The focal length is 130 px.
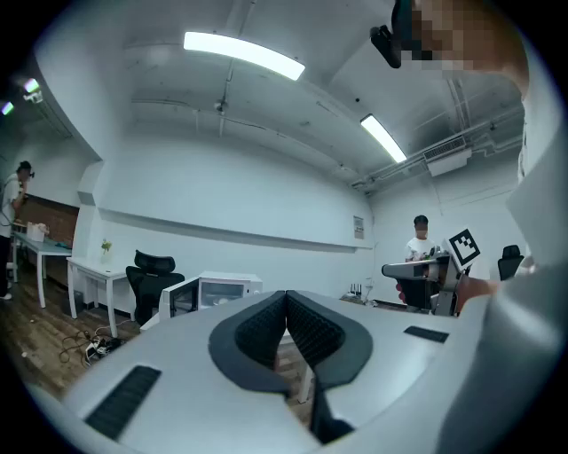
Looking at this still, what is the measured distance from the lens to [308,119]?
181.3cm

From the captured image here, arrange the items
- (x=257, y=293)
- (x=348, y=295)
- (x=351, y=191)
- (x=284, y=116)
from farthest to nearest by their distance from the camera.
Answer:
(x=351, y=191), (x=348, y=295), (x=284, y=116), (x=257, y=293)

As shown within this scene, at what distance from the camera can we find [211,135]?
5.971ft

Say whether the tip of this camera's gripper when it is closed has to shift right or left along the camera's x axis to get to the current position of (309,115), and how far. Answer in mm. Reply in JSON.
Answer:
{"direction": "right", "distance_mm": 394}

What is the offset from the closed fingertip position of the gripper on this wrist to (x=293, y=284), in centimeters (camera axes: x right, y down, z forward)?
(15.2, 93.1, 207.0)

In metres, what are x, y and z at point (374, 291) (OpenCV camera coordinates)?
(2.347, 1.672, 2.875)

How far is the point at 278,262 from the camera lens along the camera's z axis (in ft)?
7.012

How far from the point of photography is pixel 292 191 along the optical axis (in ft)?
7.621

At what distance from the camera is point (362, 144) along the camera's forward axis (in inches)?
84.21

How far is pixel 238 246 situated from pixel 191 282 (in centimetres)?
131.8

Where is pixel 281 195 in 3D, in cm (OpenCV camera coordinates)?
(-3.6, -52.5, 221.2)

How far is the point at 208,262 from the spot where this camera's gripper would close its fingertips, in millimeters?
1937

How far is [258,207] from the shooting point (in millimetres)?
1999

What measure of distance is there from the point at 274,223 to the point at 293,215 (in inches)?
14.83

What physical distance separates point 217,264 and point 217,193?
1001 mm

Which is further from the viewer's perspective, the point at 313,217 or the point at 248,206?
the point at 313,217

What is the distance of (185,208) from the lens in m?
1.526

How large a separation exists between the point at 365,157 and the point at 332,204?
128.7 cm

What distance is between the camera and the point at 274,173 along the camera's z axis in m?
2.228

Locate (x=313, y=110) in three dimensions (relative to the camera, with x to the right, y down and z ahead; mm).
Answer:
(459, -1800, 1658)

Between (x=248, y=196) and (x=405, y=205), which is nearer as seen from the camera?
(x=248, y=196)

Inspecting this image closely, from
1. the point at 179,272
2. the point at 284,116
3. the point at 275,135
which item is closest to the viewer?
the point at 179,272

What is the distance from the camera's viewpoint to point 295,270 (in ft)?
7.386

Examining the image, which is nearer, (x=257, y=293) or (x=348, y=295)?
(x=257, y=293)

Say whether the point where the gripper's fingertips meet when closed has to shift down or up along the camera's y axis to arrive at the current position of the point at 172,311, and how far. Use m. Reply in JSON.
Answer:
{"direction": "down", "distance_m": 0.291}

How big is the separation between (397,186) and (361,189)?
0.958 meters

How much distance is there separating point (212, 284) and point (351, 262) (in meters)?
2.960
